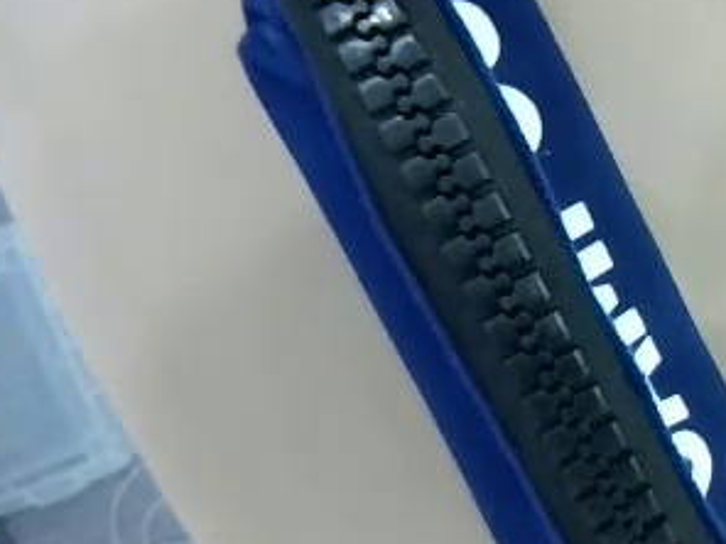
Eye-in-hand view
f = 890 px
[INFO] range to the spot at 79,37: 10.1 inches
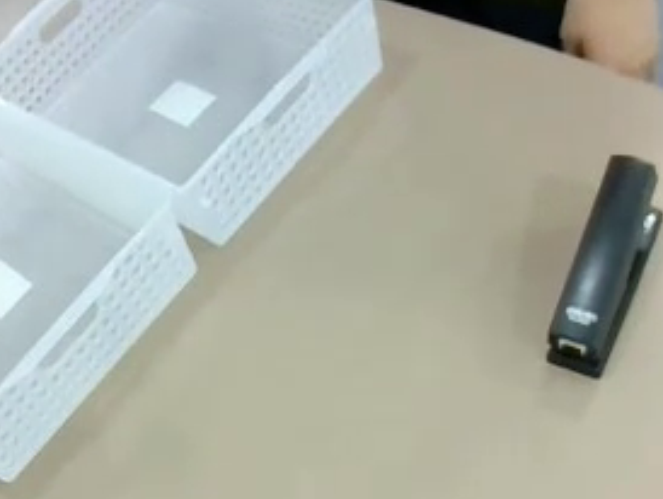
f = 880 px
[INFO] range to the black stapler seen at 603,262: 18.1 inches
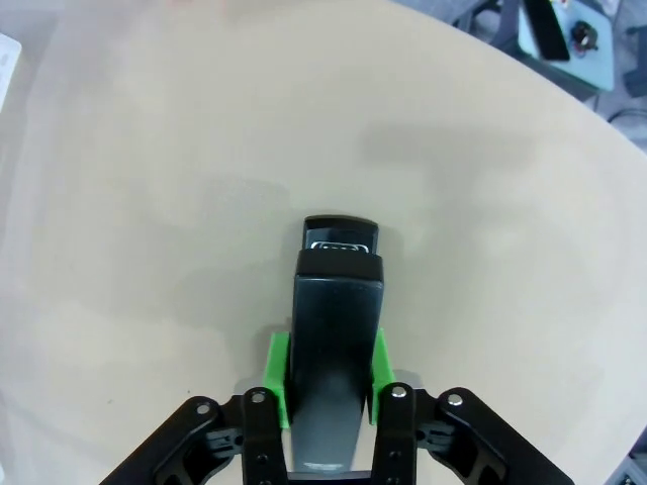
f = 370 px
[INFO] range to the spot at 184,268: 6.6 inches
